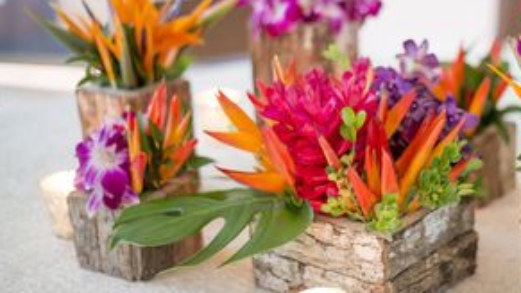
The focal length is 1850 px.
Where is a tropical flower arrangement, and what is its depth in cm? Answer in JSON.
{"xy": [321, 159], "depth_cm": 151.9}
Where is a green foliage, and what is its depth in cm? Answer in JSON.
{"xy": [204, 213], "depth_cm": 151.9}
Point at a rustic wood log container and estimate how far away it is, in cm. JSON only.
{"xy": [376, 259], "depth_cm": 150.7}
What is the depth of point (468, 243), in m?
1.599
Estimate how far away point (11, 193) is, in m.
1.860
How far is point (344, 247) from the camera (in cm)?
152.3
